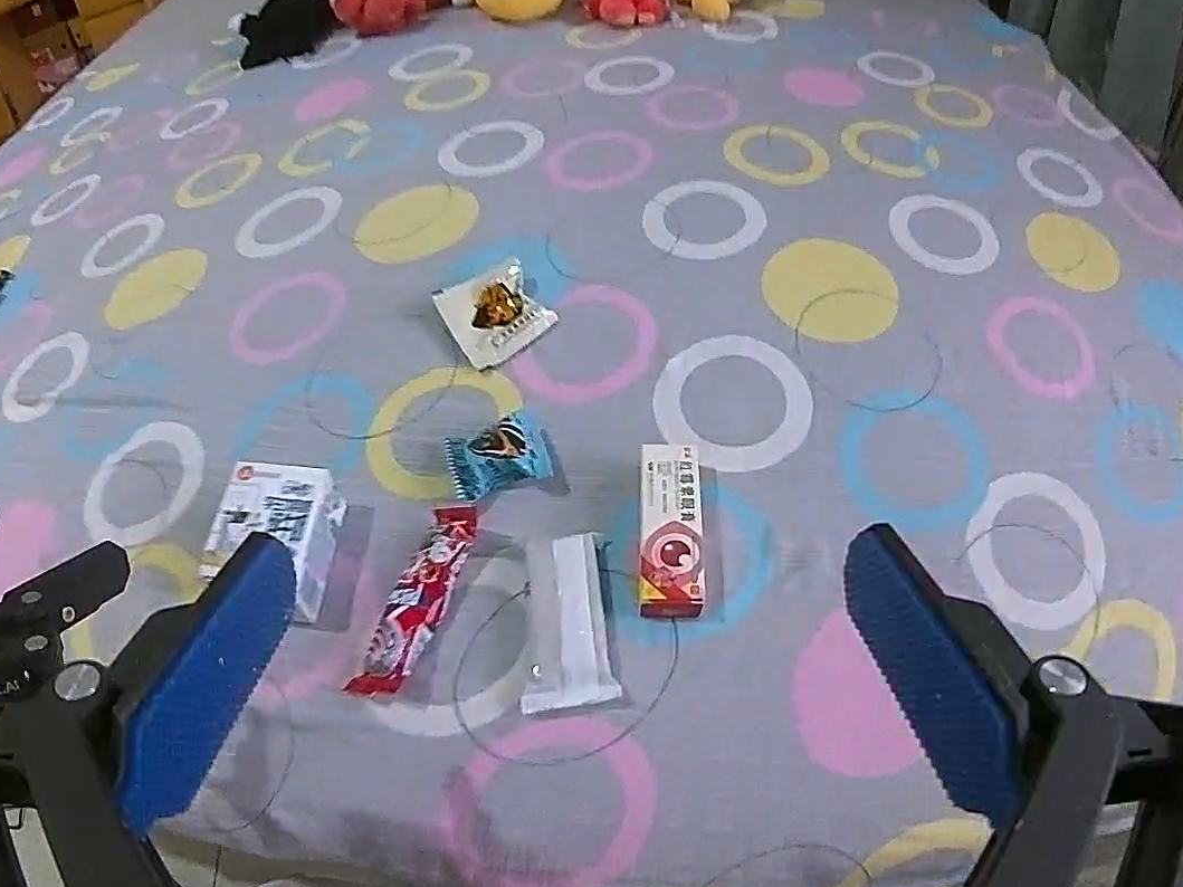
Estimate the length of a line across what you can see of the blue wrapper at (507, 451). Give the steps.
Real size: about 6.1 cm
Edges: (450, 470), (545, 439)
Apparent size = sqrt((545 - 450)^2 + (470 - 439)^2) = 100 px
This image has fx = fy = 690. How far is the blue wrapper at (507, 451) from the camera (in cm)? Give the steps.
Distance from the camera = focal length * real size / apparent size = 690 * 6.1 / 100 = 42.1 cm
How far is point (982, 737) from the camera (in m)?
0.06
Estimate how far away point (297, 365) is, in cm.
48.5
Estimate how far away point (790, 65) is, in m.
0.76
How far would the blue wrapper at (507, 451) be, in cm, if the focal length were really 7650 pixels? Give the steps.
Distance from the camera = focal length * real size / apparent size = 7650 * 6.1 / 100 = 466.6 cm
